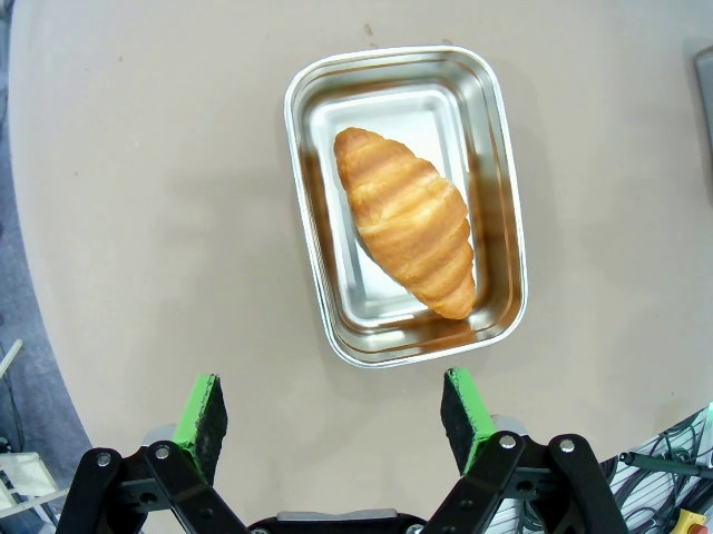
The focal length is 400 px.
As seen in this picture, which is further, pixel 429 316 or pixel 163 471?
pixel 429 316

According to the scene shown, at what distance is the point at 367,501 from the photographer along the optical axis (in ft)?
1.09

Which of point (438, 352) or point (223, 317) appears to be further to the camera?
point (223, 317)

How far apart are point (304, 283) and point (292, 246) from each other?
28mm

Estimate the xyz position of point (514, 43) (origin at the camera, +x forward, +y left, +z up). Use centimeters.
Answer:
(26.2, -12.3, 17.8)

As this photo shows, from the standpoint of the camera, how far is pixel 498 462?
0.280 feet

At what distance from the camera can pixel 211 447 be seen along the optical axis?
110mm

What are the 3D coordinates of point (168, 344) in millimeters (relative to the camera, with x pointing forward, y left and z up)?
(294, 149, -57)

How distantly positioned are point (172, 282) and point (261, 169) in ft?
0.36

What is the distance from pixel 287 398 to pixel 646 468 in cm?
62.3

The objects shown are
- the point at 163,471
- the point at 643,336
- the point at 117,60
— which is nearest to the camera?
the point at 163,471

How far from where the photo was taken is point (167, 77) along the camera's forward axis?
0.837 feet

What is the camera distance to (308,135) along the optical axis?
269 millimetres

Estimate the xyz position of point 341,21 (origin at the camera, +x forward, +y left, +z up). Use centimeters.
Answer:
(25.5, 1.1, 18.3)

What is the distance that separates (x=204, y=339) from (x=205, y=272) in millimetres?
54

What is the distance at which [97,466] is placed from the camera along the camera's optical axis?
0.08 metres

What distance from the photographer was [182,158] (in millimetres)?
268

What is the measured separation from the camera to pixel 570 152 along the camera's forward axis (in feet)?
0.92

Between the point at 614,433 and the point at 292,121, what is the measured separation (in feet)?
1.37

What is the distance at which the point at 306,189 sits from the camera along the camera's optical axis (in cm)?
25.4

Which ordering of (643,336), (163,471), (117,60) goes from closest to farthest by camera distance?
(163,471) → (117,60) → (643,336)
